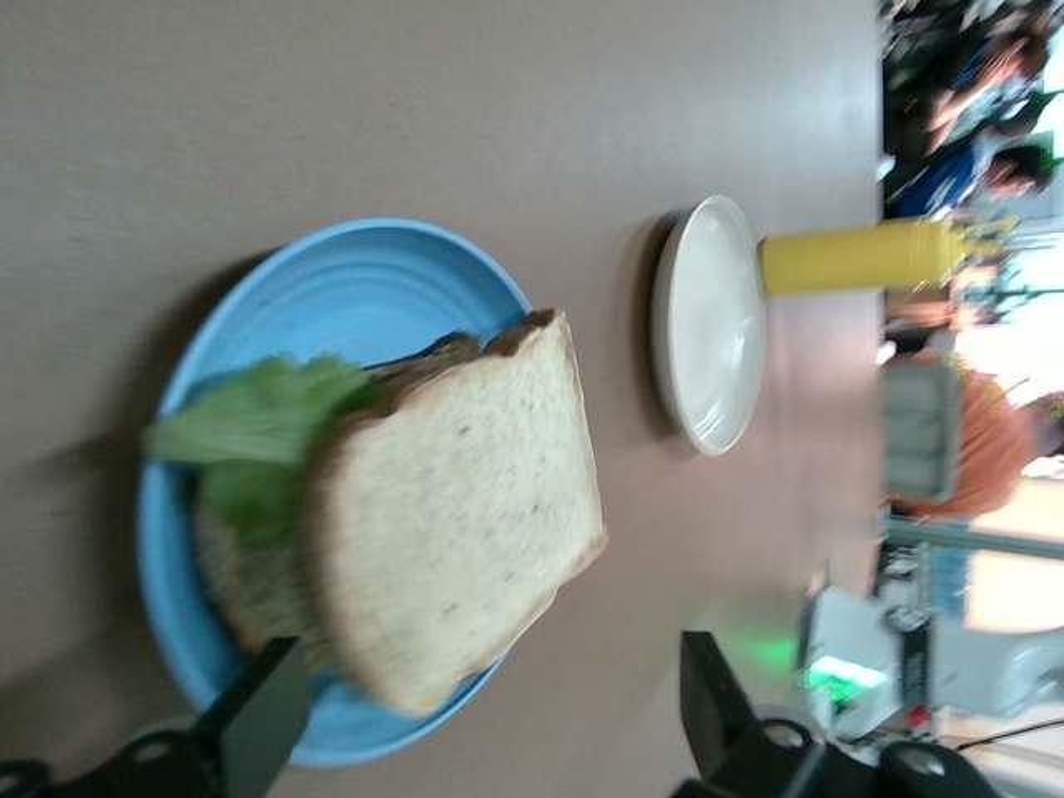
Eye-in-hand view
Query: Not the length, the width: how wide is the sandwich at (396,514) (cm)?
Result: 15.3 cm.
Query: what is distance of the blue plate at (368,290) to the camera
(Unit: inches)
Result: 9.7 in.
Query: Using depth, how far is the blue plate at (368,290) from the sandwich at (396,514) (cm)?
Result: 9.6 cm.
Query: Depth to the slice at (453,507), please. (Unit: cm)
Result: 21.1 cm.
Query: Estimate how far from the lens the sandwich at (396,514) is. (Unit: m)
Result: 0.193 m.
